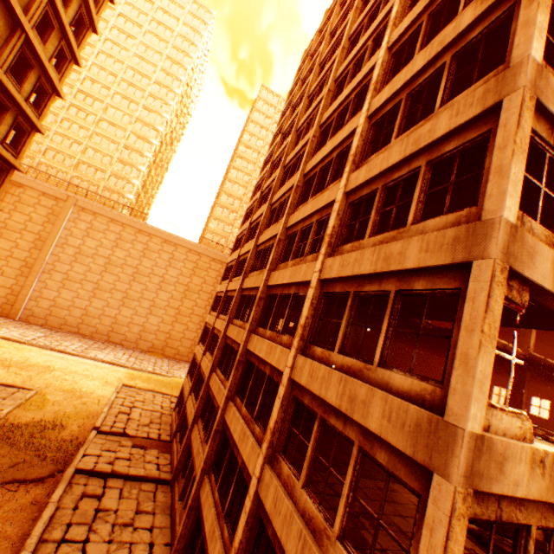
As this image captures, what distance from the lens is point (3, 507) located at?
1152 centimetres

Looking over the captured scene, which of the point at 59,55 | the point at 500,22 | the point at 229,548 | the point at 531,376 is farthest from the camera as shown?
the point at 59,55

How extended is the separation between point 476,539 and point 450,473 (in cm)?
655

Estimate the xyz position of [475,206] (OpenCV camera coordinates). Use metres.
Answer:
(3.37, -1.20, 4.70)

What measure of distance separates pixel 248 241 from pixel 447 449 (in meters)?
20.1

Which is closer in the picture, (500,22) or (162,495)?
(500,22)

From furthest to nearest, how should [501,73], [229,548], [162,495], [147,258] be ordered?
[147,258] → [162,495] → [229,548] → [501,73]

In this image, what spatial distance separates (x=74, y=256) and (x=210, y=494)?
136ft

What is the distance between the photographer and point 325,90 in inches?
613

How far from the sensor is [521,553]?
3.96m

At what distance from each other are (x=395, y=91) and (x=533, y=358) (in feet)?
40.5

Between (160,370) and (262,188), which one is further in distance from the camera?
(160,370)

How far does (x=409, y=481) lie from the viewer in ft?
13.1

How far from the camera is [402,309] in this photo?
10.2 meters

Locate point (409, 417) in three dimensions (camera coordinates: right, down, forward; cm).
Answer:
(202, 213, 420)

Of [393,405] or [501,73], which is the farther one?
[501,73]

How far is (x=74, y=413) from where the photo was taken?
2084 cm

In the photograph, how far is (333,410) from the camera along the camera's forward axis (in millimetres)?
5992

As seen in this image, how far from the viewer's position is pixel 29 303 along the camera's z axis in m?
37.8

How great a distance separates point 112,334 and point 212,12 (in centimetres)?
6883

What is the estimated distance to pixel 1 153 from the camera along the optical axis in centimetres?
1631

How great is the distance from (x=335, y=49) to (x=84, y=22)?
17783 mm

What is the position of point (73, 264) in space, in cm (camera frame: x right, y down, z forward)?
(-2932, -181, 3984)
